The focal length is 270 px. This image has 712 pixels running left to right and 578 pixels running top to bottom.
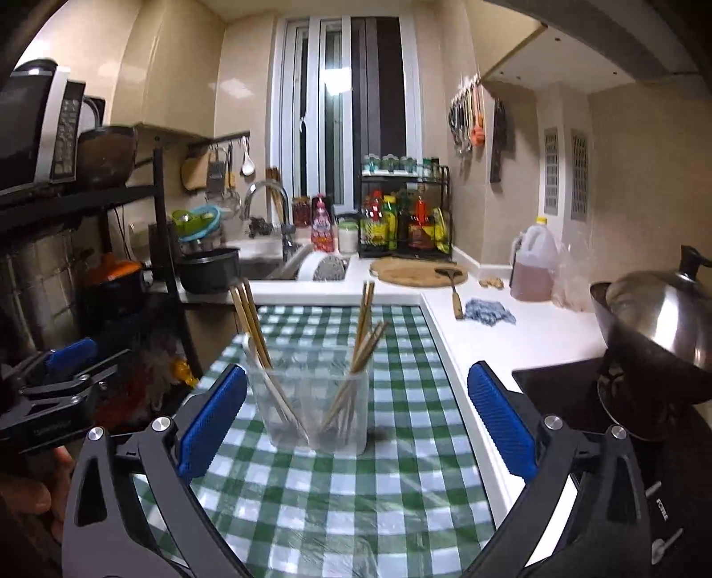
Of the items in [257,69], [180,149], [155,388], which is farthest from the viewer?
[180,149]

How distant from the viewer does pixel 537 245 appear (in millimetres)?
646

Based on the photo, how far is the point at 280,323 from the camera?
0.706 meters

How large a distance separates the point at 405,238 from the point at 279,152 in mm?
809

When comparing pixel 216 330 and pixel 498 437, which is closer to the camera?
pixel 498 437

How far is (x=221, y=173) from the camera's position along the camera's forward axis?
1.198m

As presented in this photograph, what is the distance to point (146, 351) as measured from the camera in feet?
2.443

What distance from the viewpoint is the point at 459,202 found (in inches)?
39.95

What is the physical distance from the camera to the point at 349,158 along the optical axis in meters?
1.258

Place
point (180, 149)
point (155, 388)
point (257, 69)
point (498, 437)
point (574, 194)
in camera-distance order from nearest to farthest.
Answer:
point (498, 437)
point (574, 194)
point (155, 388)
point (257, 69)
point (180, 149)

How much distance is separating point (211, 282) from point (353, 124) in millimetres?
1029

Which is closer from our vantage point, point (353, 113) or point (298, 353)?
point (298, 353)

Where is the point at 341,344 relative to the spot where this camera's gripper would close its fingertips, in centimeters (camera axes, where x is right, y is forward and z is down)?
(-3.4, 48.1, 8.4)

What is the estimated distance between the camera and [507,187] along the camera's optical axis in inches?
29.20

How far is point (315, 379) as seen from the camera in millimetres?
286

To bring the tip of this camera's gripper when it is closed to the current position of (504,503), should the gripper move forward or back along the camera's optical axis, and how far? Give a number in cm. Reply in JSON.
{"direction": "forward", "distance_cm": 5.7}

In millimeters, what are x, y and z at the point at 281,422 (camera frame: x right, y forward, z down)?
(-98, 322, 173)

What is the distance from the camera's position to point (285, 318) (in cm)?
73.6

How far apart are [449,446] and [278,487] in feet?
0.796

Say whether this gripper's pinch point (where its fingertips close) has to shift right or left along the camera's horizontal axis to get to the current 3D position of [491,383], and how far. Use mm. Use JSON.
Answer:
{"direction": "right", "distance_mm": 51}

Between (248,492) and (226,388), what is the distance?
28.8 centimetres

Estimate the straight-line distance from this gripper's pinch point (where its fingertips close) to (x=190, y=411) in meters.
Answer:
0.080

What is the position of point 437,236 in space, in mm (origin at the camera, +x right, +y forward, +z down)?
(350, 1119, -235)

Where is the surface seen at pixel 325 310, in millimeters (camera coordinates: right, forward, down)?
(-89, 784, 55)

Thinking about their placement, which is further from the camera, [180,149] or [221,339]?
[180,149]

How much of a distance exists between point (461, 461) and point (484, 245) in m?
0.699

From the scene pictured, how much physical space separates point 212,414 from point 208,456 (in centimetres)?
1.6
